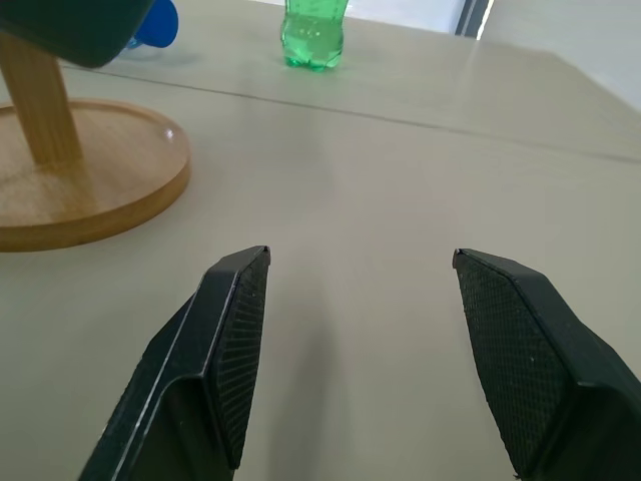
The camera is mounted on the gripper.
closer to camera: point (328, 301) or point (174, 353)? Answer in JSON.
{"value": "point (174, 353)"}

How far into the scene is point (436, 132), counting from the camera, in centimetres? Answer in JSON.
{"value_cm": 31.4}

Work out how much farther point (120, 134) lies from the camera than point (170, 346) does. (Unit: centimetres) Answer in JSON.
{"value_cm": 15.6}

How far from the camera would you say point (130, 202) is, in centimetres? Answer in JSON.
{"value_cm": 17.3}

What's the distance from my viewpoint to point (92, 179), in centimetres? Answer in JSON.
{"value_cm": 18.2}

